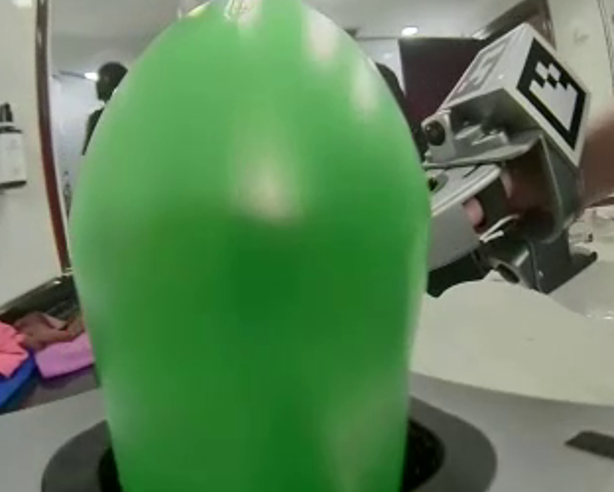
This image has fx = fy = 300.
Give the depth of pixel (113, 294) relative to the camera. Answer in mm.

Approximately 51mm.

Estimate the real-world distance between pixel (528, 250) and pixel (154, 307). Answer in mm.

My estimate is 214mm.

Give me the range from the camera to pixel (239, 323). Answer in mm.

About 49mm from the camera.

